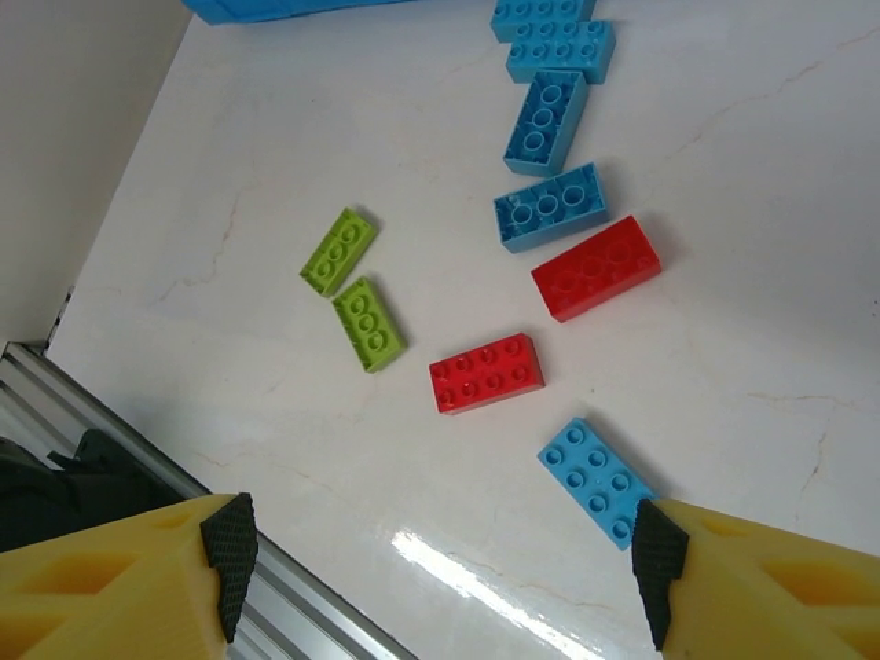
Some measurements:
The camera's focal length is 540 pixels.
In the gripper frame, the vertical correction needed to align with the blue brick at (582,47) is 8 cm up.
